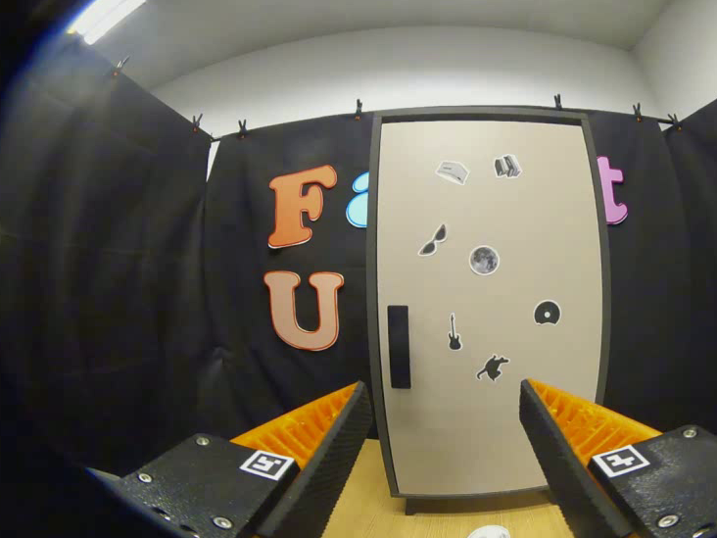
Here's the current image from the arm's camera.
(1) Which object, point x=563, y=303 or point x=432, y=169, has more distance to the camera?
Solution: Point x=432, y=169.
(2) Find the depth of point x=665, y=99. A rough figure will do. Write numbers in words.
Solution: Nine hundred twenty-nine millimetres.
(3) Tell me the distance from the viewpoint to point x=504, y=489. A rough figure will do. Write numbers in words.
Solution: Four hundred eleven millimetres.
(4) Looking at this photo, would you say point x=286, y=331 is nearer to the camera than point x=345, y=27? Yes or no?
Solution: Yes.
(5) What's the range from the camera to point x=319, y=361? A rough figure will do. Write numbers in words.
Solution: One thousand thirteen millimetres.
